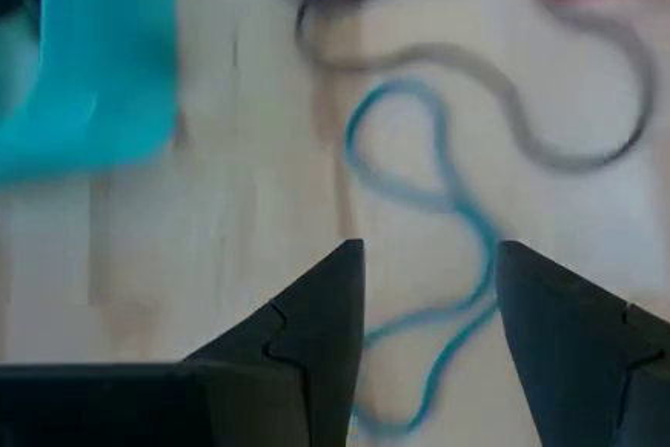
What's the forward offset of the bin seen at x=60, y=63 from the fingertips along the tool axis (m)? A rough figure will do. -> 0.06 meters
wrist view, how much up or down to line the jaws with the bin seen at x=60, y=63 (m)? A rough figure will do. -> Up 0.04 meters
